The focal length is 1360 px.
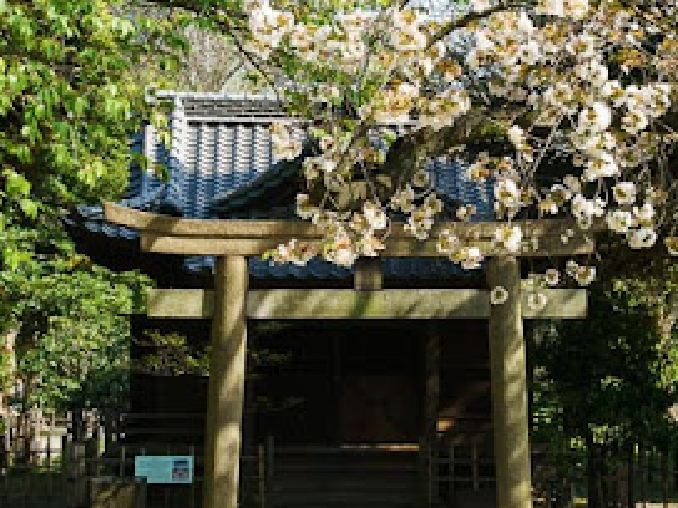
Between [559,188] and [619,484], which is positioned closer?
[559,188]

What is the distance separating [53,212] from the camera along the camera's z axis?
14685 millimetres

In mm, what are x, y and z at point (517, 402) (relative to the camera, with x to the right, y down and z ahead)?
(1528, 1271, 11556)

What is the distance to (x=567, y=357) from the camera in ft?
51.8

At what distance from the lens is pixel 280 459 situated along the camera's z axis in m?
19.2

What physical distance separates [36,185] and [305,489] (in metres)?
7.10

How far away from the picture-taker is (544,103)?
6.90 metres

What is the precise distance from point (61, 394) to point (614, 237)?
8.89 meters

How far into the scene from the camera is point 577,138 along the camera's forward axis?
6662 millimetres

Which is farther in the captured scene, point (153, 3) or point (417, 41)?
point (153, 3)

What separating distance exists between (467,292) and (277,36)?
5.58 m

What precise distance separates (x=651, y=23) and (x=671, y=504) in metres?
15.3

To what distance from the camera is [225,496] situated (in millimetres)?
11556

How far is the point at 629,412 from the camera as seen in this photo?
1550 cm

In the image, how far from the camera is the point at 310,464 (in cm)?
1904

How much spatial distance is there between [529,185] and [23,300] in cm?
763

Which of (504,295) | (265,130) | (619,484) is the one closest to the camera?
(504,295)

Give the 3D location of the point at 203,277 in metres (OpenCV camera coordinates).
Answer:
(-1.70, 0.30, 17.05)

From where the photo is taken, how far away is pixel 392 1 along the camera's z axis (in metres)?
6.82

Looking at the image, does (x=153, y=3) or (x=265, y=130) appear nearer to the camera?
(x=153, y=3)

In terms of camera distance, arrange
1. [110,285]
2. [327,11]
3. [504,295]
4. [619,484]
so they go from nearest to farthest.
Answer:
1. [327,11]
2. [504,295]
3. [110,285]
4. [619,484]

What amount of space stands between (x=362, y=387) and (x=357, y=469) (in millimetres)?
2033

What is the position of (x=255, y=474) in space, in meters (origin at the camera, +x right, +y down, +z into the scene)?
(-1.10, 2.91, 17.92)
